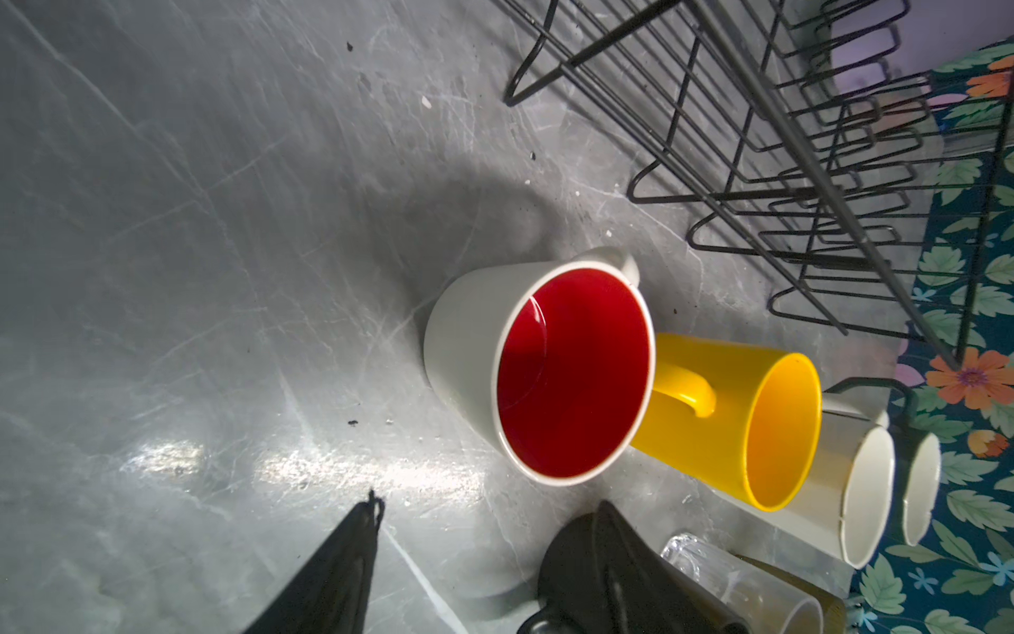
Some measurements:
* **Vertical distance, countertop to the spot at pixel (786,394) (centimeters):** 8.5
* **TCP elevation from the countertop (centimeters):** 10.6
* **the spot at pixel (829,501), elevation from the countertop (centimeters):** 10.6
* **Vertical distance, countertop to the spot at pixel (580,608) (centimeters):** 3.8
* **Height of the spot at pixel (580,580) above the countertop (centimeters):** 3.1
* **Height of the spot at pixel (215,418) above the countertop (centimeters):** 0.0
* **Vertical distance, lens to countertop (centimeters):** 18.4
